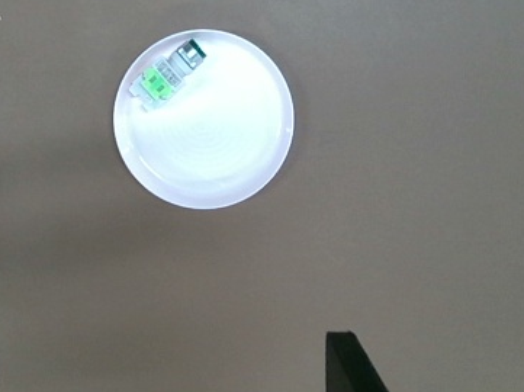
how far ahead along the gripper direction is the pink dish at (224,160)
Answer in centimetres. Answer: 42.8 centimetres from the fingertips.
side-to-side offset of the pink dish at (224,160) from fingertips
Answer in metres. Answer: That's 0.042 metres to the right.
